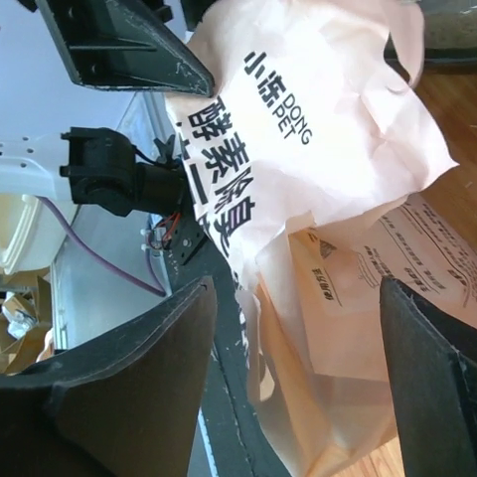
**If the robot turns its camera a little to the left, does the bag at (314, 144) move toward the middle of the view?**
no

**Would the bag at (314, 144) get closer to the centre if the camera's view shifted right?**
yes

